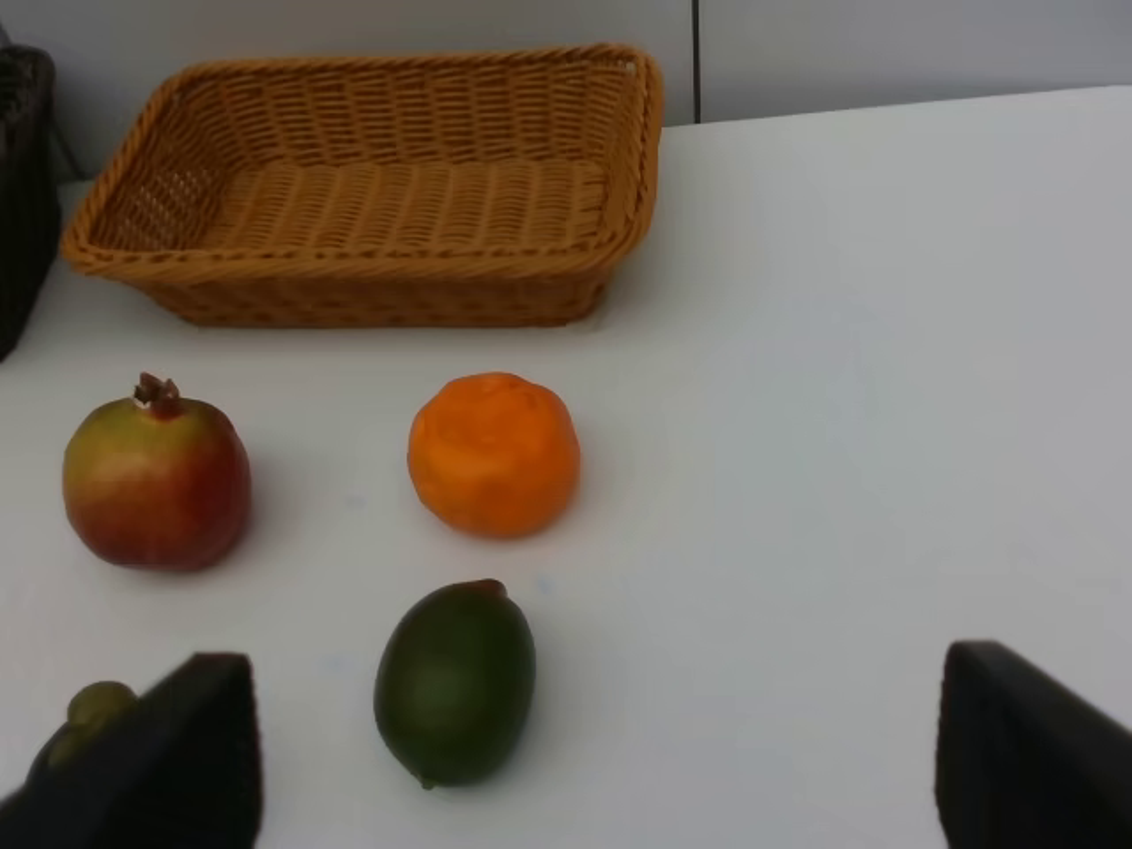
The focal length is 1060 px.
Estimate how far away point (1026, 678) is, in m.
0.10
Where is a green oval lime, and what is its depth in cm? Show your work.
Pixel: (457, 683)
Edges: (454, 584), (454, 786)
Apparent size = 786 - 584 = 202 px
Real size ≈ 7.1 cm
Distance from the camera = focal length × real size / apparent size = 1060 × 7.1 / 202 = 37.3 cm
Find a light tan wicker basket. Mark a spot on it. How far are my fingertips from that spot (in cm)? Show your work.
Where the fingertips would meet: pixel (604, 704), depth ≈ 12.0 cm
Light tan wicker basket: pixel (372, 292), depth ≈ 53.0 cm
Ahead = object depth - fingertip depth = 53.0 - 12.0 = 41.0 cm
Right of the fingertips ≈ -9.9 cm
Down from the fingertips ≈ -10.0 cm
Total distance = √(ahead² + right² + down²) = √(41.0² + (-9.9)² + (-10.0)²) = 43.3 cm
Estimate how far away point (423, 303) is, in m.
0.54
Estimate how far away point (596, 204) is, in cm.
62.2
